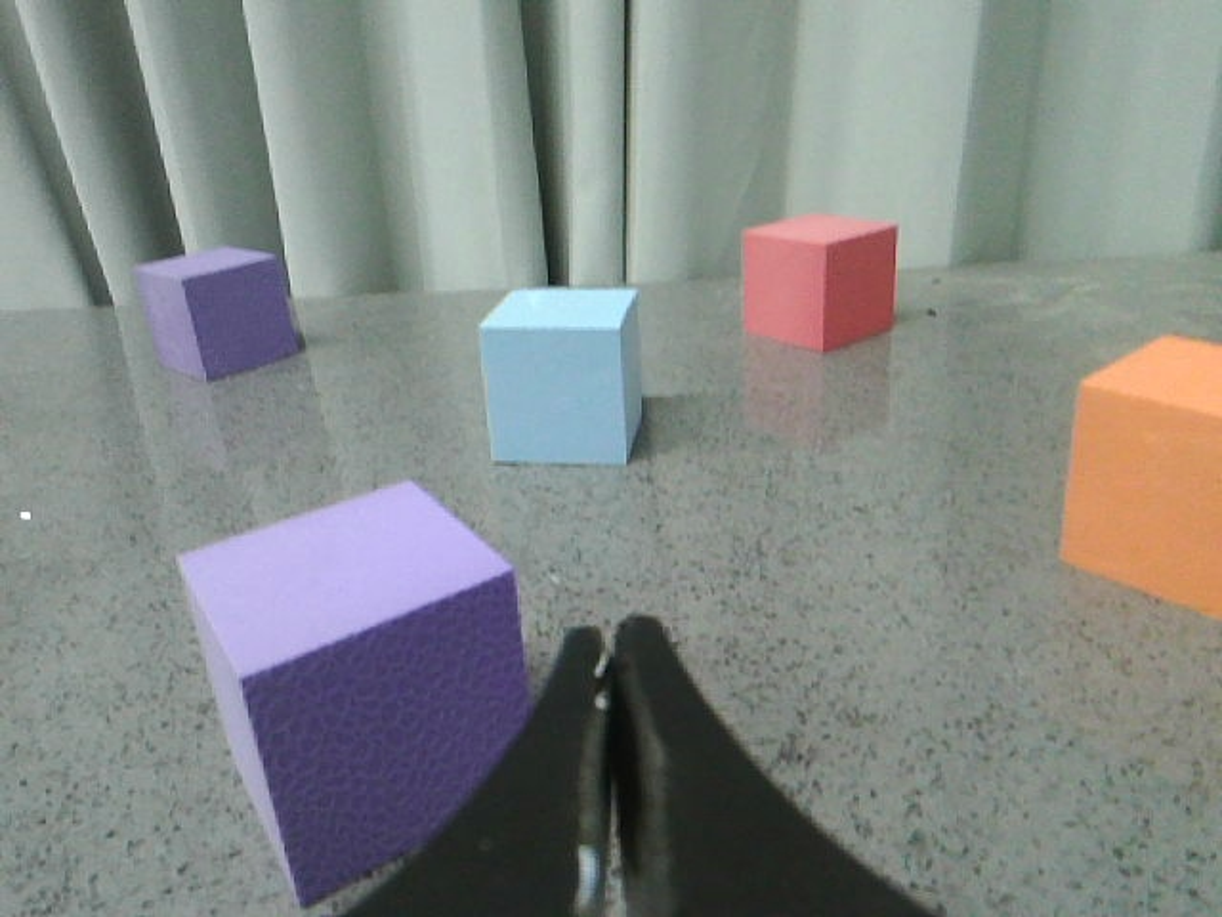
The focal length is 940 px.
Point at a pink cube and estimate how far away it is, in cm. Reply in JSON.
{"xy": [816, 272], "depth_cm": 50.3}
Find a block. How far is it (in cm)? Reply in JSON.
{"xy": [358, 625], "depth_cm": 19.5}
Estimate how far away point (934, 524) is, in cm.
33.7
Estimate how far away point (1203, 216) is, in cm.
65.6
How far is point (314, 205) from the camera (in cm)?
69.3
